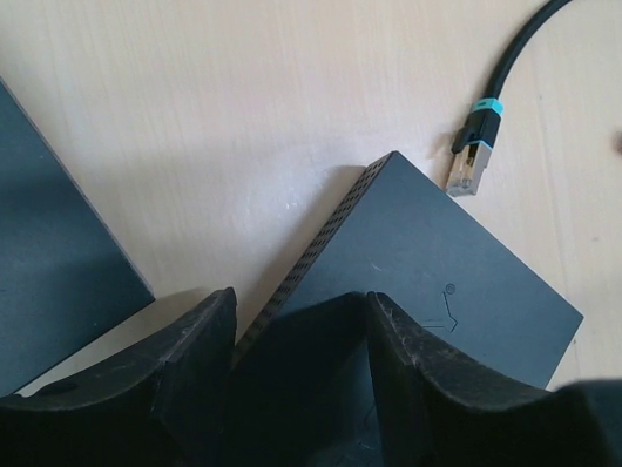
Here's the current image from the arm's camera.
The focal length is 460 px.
From where the picture was taken, the point at <589, 268> is about 22.9 cm away.
Looking through the camera, the point at <604, 293> is about 23.3 cm away.
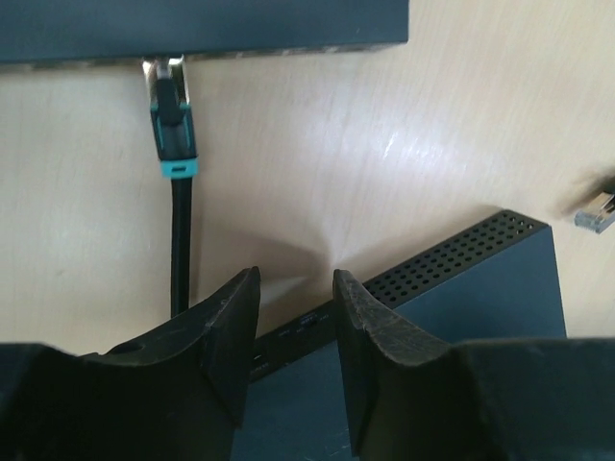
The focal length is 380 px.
From where the picture was taken, the point at <169, 158> is about 11.2 cm away.
Looking through the camera, the point at <133, 210> is about 13.1 cm away.
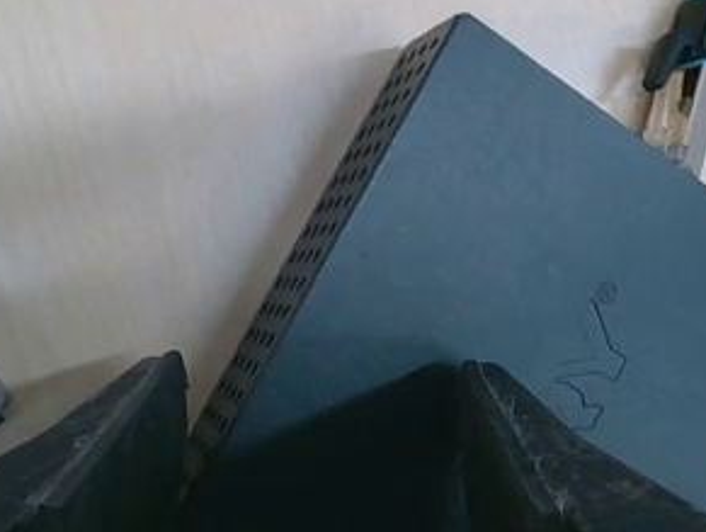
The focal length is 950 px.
From where the picture was taken, the point at <610, 501> is about 8.8 cm away.
Looking through the camera, the point at <229, 462> is about 13.3 cm away.
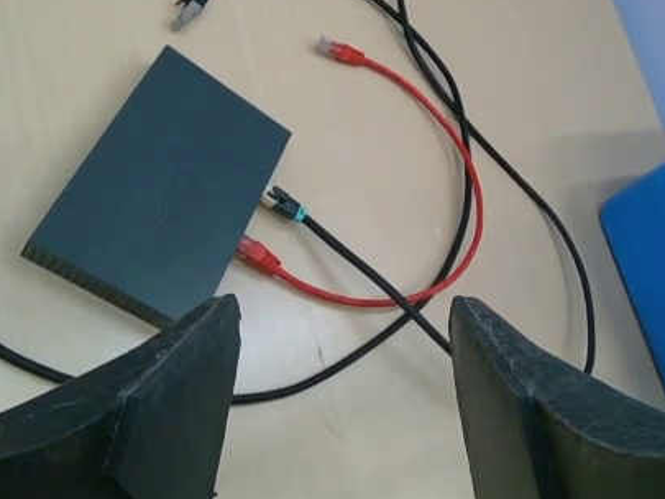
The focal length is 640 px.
From where the picture was taken, the point at <434, 322> is about 48.8 cm away.
Looking through the camera, the point at <296, 100> is about 48.5 cm away.
